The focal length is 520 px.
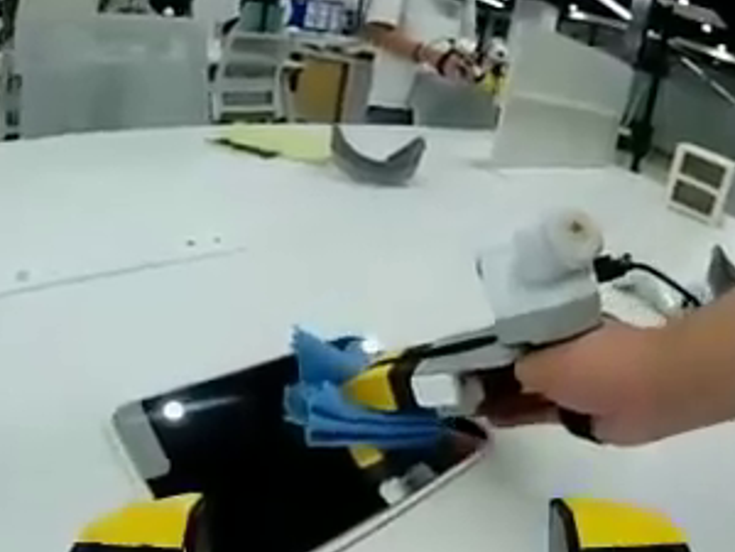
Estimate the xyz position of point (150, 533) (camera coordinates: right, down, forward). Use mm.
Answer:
(-42, 50, 86)

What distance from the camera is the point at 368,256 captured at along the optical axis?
24.77 inches

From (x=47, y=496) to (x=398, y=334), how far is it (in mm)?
332

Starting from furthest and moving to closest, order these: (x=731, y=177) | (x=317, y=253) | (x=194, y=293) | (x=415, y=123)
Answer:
(x=415, y=123), (x=731, y=177), (x=317, y=253), (x=194, y=293)

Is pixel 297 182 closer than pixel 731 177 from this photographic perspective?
Yes

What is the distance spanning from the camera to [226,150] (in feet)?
3.100

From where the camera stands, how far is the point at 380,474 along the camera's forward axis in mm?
319

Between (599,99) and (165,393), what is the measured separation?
150.0cm

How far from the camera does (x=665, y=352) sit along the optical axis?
0.238 meters

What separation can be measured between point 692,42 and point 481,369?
6.604 meters

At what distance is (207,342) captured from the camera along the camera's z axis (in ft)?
1.373

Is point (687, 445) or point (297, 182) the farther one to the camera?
point (297, 182)

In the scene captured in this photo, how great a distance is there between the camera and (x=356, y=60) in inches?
171.51

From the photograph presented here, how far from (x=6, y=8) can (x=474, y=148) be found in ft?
6.325

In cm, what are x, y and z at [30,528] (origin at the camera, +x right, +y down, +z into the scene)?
(-19.1, 14.3, 22.2)

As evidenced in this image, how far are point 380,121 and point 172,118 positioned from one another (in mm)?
796

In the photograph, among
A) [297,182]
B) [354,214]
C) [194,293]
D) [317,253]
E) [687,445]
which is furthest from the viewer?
[297,182]

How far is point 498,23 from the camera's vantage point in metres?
5.584

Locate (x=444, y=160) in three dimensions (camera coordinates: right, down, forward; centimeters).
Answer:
(18.0, -26.9, 118.5)

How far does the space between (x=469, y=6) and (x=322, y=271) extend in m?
1.486

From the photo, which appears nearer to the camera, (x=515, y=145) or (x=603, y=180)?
(x=515, y=145)

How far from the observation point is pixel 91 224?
57.2 cm

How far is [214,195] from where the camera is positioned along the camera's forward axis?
2.381 feet
